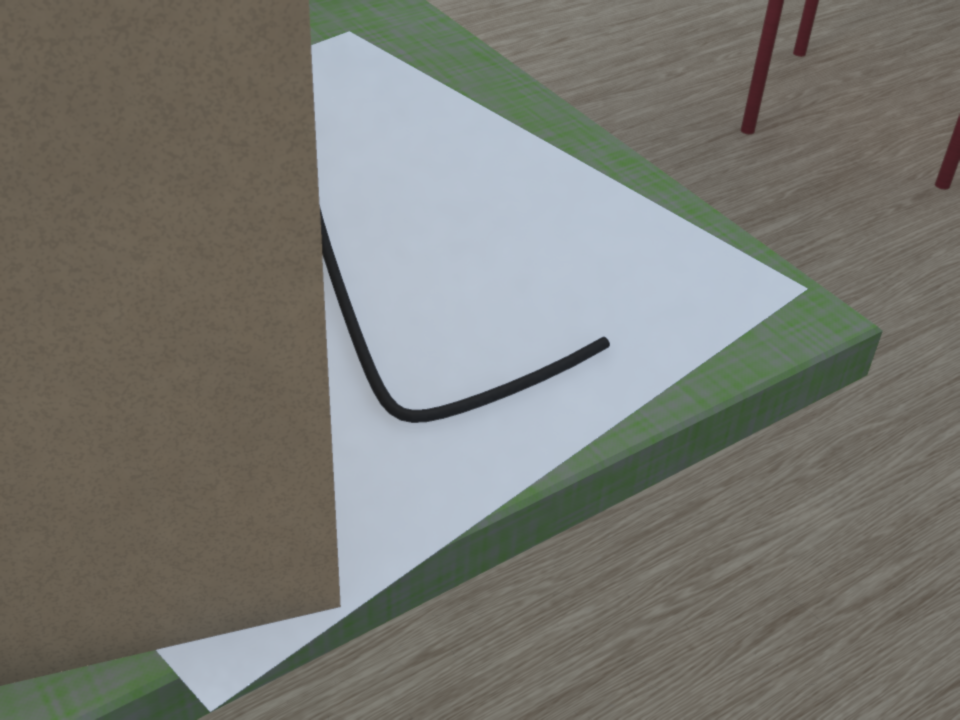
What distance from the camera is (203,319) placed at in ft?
0.97

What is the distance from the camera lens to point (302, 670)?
1388 mm

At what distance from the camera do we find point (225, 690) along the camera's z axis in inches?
14.25

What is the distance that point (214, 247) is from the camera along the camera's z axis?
0.28 metres

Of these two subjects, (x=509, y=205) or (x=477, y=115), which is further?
(x=477, y=115)

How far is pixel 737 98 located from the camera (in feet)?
8.05

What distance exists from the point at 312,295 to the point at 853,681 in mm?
1274

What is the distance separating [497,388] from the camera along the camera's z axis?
0.46 meters

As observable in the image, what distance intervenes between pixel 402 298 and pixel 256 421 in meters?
0.19

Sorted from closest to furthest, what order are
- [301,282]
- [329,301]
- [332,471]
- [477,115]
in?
[301,282]
[332,471]
[329,301]
[477,115]

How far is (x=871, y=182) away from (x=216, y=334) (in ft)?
6.96

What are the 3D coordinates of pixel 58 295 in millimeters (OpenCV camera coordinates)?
(-98, -15, 277)

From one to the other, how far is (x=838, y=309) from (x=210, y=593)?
297 millimetres

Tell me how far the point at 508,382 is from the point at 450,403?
26mm

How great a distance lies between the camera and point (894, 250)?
2074mm

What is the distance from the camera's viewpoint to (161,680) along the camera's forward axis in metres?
0.36

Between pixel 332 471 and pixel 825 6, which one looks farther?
pixel 825 6

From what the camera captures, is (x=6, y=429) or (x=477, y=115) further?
(x=477, y=115)

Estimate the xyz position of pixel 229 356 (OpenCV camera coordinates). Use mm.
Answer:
(-64, -1, 305)

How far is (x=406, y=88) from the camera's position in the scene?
0.64 meters

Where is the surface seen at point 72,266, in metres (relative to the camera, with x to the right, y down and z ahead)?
(-0.093, -0.021, 0.273)

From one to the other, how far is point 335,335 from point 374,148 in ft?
0.47

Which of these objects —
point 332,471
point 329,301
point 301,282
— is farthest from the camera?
point 329,301
